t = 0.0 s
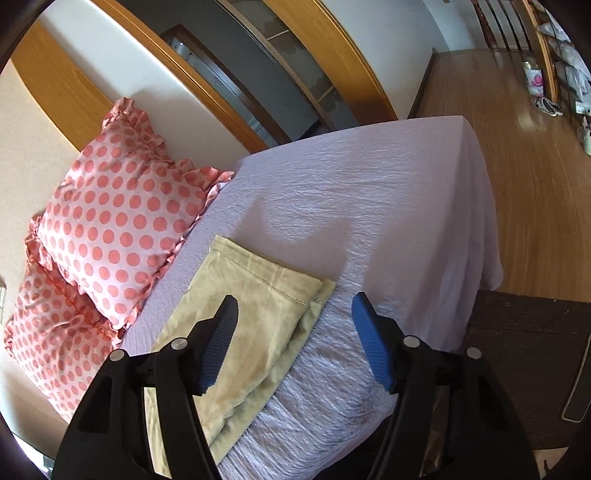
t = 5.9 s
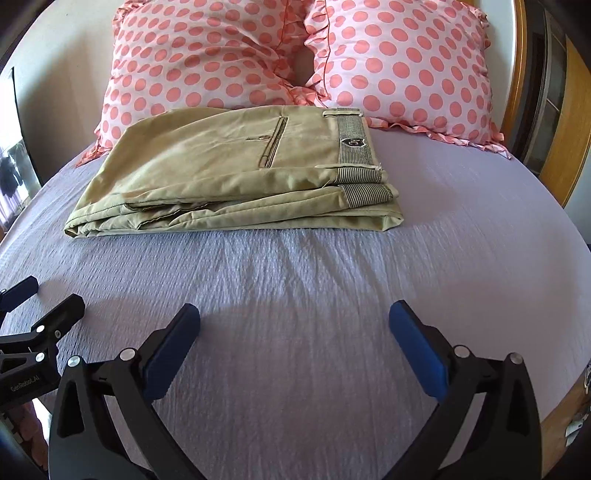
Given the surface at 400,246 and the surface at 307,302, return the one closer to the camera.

The surface at 307,302 is in front.

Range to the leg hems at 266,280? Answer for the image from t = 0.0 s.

The leg hems at 266,280 sits about 18.7 cm away.

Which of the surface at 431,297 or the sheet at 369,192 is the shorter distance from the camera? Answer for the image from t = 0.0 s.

The surface at 431,297 is nearer the lens.

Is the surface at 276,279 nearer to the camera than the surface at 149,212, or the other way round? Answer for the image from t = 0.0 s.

The surface at 276,279 is closest.

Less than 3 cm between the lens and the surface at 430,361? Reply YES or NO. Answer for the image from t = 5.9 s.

NO

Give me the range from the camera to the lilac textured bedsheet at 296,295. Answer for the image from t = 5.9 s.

It's 12.2 cm away.

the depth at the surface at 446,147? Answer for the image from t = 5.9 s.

Looks like 29.8 cm.

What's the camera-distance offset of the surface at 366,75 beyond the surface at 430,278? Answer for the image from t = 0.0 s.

My estimate is 97.9 cm.

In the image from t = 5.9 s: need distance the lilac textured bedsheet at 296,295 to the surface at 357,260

Close to 4.5 cm.

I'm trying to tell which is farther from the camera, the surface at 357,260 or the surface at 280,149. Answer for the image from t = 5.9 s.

The surface at 280,149, it's more distant.

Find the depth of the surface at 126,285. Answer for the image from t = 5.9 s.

Somewhere near 12.2 cm.

